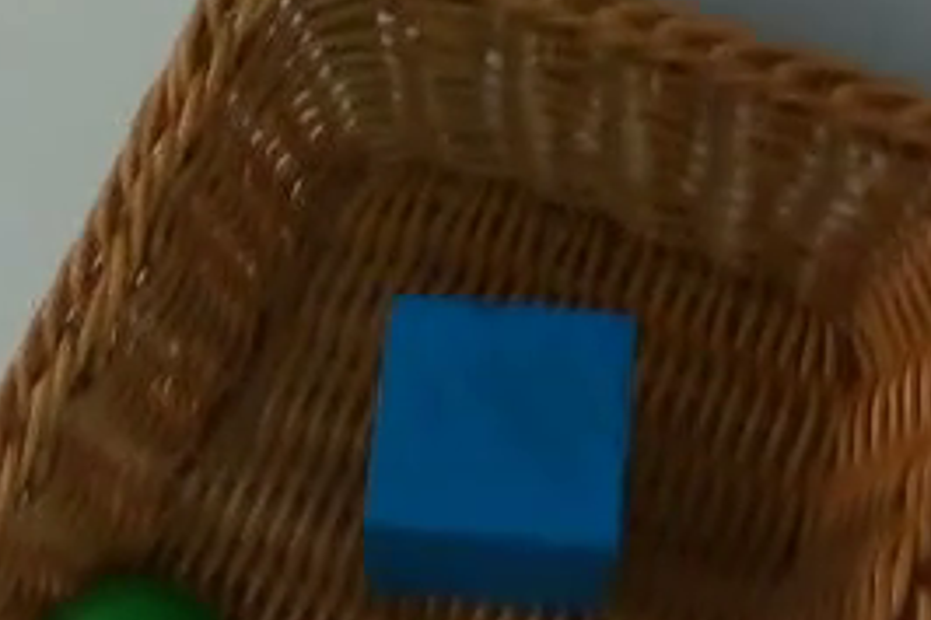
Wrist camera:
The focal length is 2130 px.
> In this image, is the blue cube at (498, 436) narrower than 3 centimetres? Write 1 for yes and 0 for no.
0
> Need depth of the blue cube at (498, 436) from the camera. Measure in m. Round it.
about 0.41 metres
